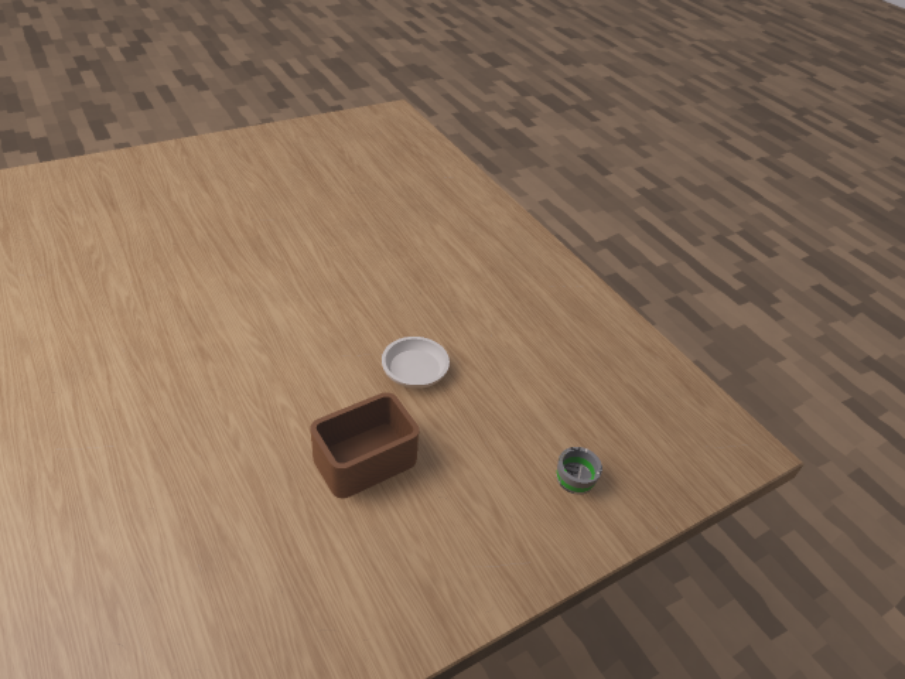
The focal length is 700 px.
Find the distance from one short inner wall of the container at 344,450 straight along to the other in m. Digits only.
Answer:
0.08
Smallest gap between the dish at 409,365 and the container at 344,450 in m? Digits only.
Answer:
0.05
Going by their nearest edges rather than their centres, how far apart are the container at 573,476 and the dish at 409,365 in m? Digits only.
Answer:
0.16
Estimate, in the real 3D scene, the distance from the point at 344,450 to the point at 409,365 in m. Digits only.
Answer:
0.14
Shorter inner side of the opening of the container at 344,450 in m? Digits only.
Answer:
0.05
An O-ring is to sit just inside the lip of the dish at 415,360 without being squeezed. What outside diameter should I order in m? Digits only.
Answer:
0.07
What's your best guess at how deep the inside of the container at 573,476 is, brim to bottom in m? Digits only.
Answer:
0.02
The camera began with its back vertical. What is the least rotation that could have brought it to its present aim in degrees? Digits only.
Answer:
44
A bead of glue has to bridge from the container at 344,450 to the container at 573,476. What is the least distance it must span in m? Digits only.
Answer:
0.14
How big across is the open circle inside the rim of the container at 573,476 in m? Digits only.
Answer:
0.04
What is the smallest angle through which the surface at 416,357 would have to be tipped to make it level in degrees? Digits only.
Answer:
2
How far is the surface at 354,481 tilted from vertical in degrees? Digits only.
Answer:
0
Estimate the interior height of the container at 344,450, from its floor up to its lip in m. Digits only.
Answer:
0.04
